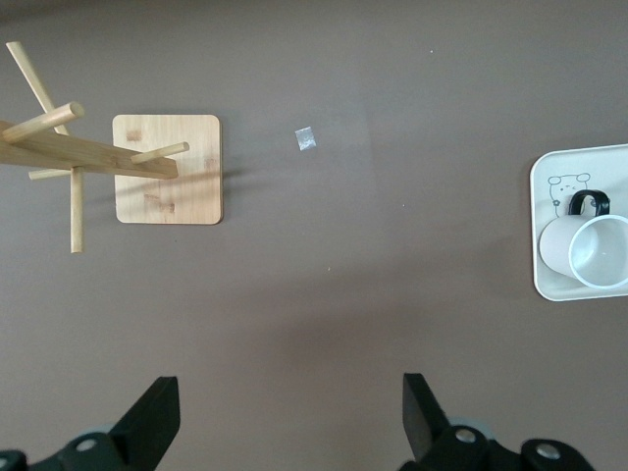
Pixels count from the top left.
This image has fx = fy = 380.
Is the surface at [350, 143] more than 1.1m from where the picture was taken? no
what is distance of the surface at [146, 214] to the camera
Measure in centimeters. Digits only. 57.1
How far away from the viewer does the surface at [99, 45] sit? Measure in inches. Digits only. 21.8
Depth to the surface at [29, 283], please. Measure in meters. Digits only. 0.596
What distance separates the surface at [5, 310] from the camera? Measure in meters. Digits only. 0.603
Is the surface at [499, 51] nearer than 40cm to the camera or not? no
